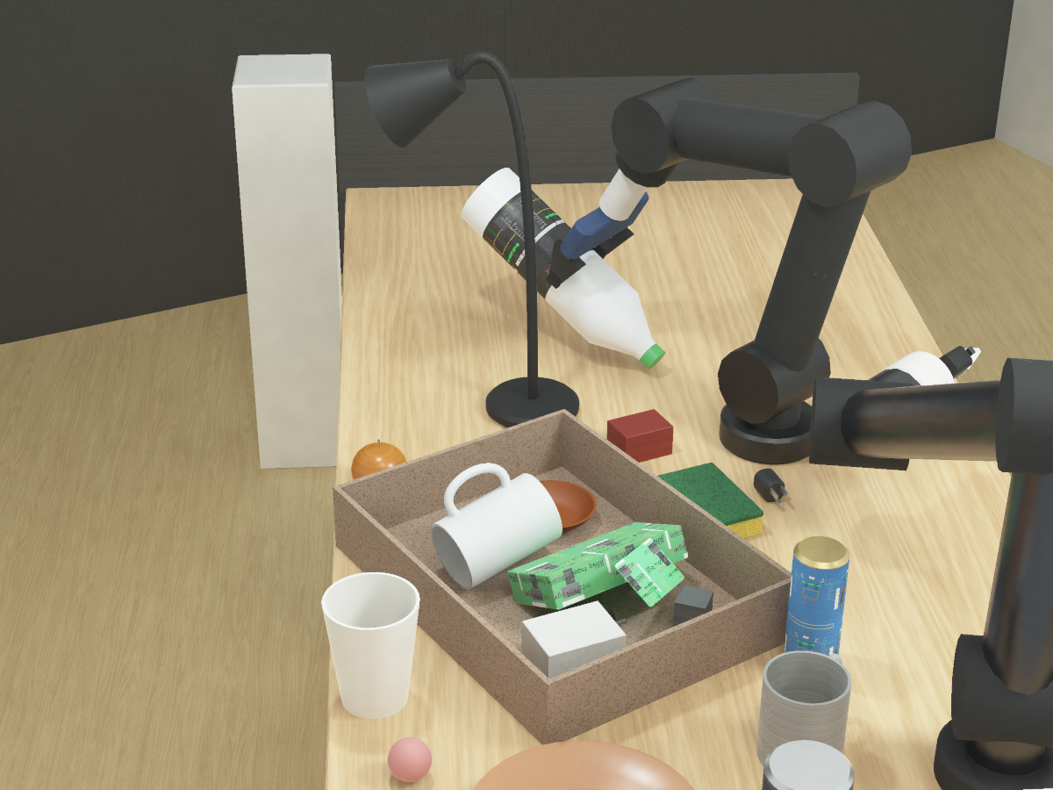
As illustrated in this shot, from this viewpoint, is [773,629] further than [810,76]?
No

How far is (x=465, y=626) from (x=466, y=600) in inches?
4.87

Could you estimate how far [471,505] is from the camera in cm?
191.1

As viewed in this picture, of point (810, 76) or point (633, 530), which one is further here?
point (810, 76)

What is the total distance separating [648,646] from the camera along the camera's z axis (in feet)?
5.671

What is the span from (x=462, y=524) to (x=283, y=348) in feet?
6.428

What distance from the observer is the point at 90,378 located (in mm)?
4262

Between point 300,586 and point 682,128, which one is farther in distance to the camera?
point 300,586

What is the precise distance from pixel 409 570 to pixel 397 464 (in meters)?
0.224

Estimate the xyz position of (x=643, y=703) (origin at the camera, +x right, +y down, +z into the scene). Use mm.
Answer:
(111, 293, 1760)

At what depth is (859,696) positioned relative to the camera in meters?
1.777

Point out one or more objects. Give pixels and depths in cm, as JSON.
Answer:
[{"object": "box", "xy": [590, 565], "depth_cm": 184.8}, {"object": "block", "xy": [691, 604], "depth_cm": 184.7}]

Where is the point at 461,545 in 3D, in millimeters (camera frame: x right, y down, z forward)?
(-66, 152, 1872)

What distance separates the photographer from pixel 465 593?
75.36 inches

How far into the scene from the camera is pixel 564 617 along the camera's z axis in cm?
177.8

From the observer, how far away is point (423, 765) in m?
1.649

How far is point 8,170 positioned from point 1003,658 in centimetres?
317.5

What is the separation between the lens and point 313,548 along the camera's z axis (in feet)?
12.035
